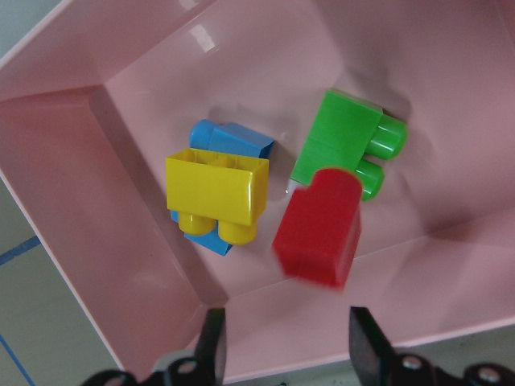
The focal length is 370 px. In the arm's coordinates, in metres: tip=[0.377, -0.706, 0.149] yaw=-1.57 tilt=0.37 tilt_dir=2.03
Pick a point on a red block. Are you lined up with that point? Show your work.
Red block: pixel (315, 241)
Going straight down, the gripper lands at: (310, 278)
Offset right in the picture: about 0.003 m
Offset up in the picture: about 0.023 m
Picture right, in the arm's axes = (cos(yaw), sin(yaw)) = (cos(-1.57), sin(-1.57)) = (0.001, -1.000)
Picture up, in the arm's axes = (-sin(yaw), cos(yaw)) = (1.000, 0.001)
Move = offset right * picture right + offset up * picture up = 0.003 * (0.001, -1.000) + 0.023 * (1.000, 0.001) = (0.023, -0.003) m
Goal = tip + move = (0.377, -0.706) + (0.023, -0.003) = (0.400, -0.709) m
Distance to move = sqrt(0.023^2 + (-0.003)^2) = 0.023 m
Lined up (within 0.02 m)? 0.023 >= 0.02, so no
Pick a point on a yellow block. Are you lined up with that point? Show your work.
Yellow block: pixel (212, 185)
Going straight down, the gripper lands at: (310, 278)
Offset right in the picture: about -0.070 m
Offset up in the picture: about 0.042 m
Picture right, in the arm's axes = (cos(yaw), sin(yaw)) = (cos(-1.57), sin(-1.57)) = (0.001, -1.000)
Picture up, in the arm's axes = (-sin(yaw), cos(yaw)) = (1.000, 0.001)
Move = offset right * picture right + offset up * picture up = -0.070 * (0.001, -1.000) + 0.042 * (1.000, 0.001) = (0.042, 0.070) m
Goal = tip + move = (0.377, -0.706) + (0.042, 0.070) = (0.419, -0.636) m
Distance to move = sqrt(0.042^2 + 0.070^2) = 0.082 m
Lined up (within 0.02 m)? 0.082 >= 0.02, so no
